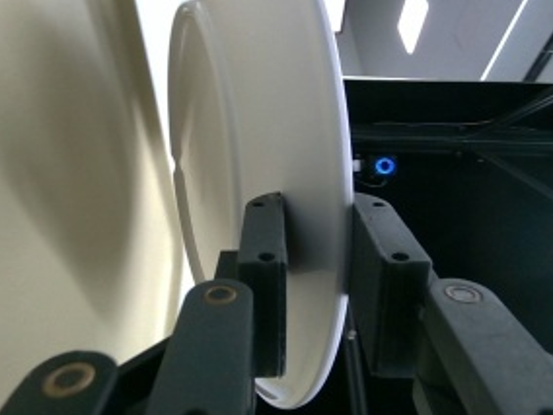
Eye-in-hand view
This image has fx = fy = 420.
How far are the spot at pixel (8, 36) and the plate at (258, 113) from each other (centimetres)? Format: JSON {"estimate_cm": 8.3}
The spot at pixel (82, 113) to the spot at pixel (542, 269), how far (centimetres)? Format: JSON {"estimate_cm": 169.6}
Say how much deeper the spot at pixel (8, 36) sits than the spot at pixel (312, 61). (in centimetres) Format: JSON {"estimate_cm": 3.1}
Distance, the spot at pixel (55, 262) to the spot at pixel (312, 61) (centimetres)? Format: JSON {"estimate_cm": 12.9}
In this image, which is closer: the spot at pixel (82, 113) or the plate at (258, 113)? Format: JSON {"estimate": "plate at (258, 113)"}
